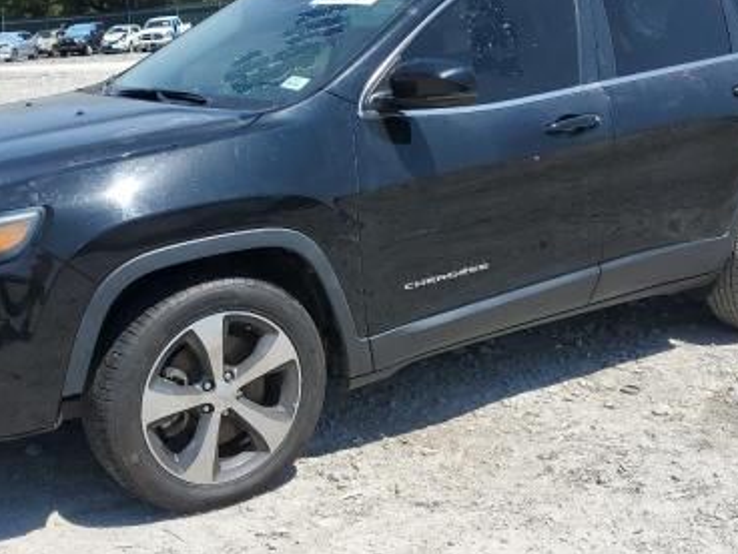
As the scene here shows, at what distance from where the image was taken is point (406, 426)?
4340 mm

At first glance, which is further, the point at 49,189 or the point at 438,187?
the point at 438,187

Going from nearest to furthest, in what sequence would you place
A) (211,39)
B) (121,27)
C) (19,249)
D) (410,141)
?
1. (19,249)
2. (410,141)
3. (211,39)
4. (121,27)

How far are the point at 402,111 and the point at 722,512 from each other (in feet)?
5.58

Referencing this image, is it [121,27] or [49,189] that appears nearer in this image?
[49,189]

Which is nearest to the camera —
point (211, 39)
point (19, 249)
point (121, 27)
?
point (19, 249)

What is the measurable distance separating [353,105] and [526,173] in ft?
2.53

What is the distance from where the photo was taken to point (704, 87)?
15.3 ft

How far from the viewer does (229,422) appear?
11.8ft

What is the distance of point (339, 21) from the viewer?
4.10m

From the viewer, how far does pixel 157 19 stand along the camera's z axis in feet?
171

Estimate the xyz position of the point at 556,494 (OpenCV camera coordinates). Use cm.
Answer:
(64, 74, 375)

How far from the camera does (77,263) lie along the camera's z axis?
3.16 m

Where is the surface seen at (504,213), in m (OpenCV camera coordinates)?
(0.50, -0.24, 4.04)

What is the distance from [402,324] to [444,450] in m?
0.57

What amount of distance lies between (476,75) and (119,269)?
5.22ft

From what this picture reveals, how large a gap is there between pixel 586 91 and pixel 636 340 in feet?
4.91

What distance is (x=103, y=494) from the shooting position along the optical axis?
374cm

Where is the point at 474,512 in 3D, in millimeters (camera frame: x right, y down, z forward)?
(346, 777, 3624)

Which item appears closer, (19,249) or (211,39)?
(19,249)

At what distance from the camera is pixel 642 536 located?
136 inches

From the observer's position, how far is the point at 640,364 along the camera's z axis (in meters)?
4.99

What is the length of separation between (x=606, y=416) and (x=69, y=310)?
7.41 ft
